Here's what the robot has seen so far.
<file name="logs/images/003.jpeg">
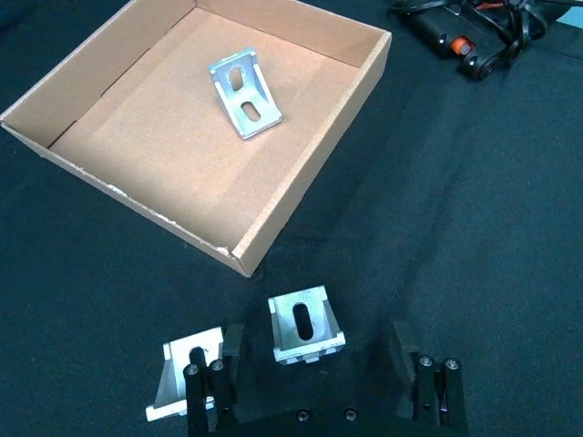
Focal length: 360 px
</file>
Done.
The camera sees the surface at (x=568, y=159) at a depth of 256 mm.
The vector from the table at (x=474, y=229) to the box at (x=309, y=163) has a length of 118 mm.
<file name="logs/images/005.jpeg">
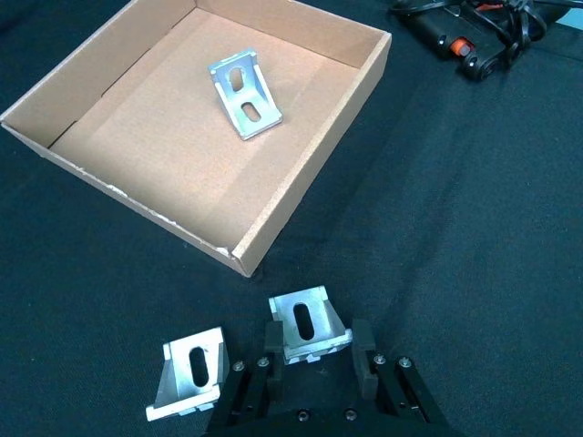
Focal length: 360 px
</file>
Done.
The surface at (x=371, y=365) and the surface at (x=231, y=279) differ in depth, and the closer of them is the surface at (x=371, y=365).
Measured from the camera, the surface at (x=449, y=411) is 195 mm away.
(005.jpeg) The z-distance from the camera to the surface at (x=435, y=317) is 216 mm.
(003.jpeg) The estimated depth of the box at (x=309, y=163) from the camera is 228 mm.
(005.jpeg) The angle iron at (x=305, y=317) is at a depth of 217 mm.
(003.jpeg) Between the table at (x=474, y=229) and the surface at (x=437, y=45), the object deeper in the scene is the surface at (x=437, y=45).
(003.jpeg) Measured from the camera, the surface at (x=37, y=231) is 252 mm away.
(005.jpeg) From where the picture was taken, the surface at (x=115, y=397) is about 205 mm away.
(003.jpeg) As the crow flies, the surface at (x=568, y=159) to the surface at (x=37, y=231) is 383 mm.
